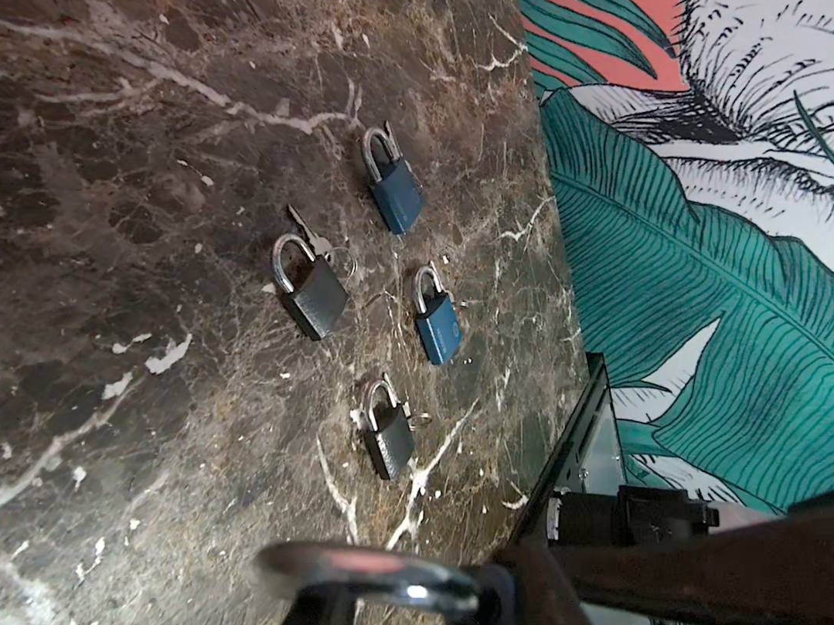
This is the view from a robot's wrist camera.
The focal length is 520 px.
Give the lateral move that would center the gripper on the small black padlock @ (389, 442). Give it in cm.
Left by 1.9 cm
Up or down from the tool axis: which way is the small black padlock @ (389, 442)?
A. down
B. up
A. down
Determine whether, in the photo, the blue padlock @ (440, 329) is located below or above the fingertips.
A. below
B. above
B. above
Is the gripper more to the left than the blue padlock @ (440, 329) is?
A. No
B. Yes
B. Yes
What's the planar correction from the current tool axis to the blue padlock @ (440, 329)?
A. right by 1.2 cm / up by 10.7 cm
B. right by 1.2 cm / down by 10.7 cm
B. right by 1.2 cm / down by 10.7 cm
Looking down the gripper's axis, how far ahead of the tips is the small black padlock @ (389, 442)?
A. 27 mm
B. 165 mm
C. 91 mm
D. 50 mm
B. 165 mm
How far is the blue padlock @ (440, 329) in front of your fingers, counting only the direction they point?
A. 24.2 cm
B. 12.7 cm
A. 24.2 cm
